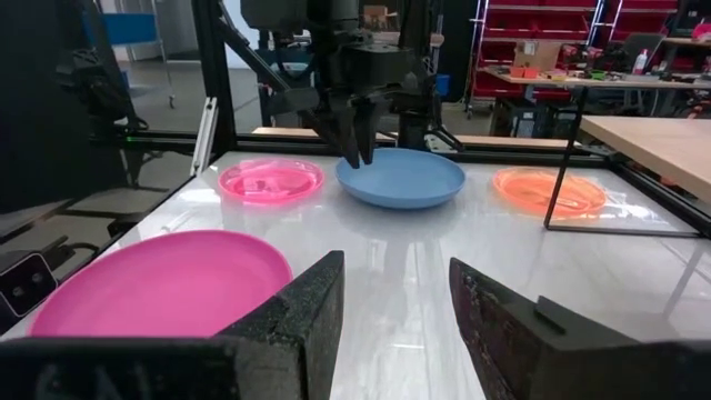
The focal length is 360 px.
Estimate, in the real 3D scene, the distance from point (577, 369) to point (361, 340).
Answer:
About 25.5 centimeters.
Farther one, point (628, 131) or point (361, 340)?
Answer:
Point (628, 131).
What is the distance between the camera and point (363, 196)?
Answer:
About 47.3 centimeters.
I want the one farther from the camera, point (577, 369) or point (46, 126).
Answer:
Point (46, 126).
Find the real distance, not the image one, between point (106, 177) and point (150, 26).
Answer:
About 199.4 centimeters.
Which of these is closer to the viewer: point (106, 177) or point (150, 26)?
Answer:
Point (106, 177).
